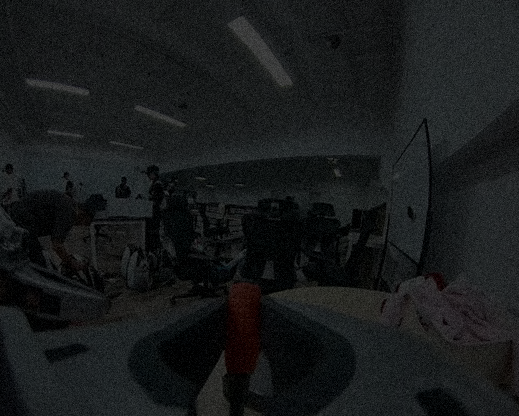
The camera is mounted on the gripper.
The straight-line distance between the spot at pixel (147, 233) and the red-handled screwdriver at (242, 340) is 8.4ft.
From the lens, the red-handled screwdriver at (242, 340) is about 0.3ft away.
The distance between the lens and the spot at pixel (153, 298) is 4.4ft.
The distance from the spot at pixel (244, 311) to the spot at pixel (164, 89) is 15.4ft.
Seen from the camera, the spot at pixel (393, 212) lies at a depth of 5.0ft.
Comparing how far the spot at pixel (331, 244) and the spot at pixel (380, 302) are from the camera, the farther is the spot at pixel (331, 244).
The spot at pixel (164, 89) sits 9.9ft from the camera.
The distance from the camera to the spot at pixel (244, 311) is 0.3ft.
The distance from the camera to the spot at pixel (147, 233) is 6.7ft.
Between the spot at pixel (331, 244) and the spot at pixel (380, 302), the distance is 6.0ft.
